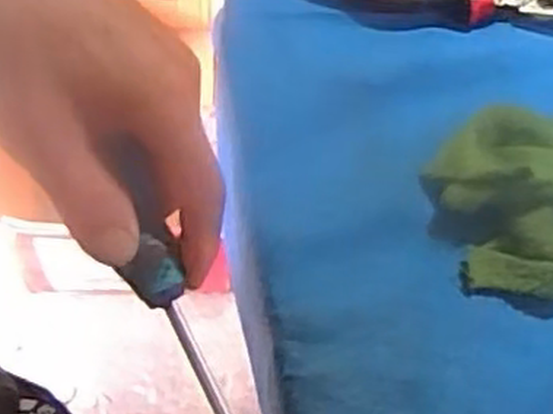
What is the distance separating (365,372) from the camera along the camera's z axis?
44.2 cm

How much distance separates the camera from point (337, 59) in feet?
1.676

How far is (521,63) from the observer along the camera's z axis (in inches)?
20.20

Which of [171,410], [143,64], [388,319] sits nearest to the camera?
[143,64]

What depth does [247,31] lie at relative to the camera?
51.9 cm

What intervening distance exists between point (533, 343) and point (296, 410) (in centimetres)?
12.0

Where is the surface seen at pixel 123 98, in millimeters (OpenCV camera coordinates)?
(-55, -39, 334)

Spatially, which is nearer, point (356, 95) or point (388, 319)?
point (388, 319)

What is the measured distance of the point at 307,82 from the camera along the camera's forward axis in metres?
0.504

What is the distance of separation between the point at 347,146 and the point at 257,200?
56 millimetres

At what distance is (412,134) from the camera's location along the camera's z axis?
48.8cm

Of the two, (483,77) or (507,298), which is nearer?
(507,298)

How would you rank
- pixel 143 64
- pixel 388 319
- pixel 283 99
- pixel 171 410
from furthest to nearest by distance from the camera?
pixel 171 410, pixel 283 99, pixel 388 319, pixel 143 64

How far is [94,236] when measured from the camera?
353 millimetres

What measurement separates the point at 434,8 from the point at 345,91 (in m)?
0.072

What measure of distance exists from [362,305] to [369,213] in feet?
0.156

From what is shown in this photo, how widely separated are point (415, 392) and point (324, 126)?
0.147 metres

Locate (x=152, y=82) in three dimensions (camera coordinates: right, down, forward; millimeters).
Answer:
(-45, -45, 338)

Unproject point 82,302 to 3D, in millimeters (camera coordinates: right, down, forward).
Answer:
(-227, 112, 1088)

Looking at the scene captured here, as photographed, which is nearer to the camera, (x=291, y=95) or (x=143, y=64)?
(x=143, y=64)

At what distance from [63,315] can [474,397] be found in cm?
72.2

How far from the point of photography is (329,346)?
44.7cm

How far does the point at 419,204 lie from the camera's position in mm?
471
